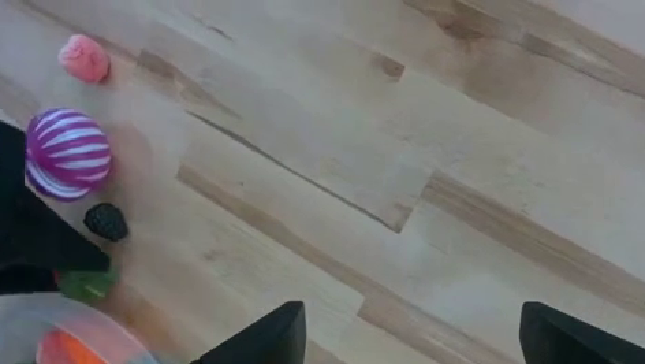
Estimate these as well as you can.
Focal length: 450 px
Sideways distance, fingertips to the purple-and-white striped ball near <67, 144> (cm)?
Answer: 20.7 cm to the left
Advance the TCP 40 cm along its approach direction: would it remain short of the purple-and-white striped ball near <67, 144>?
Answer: no
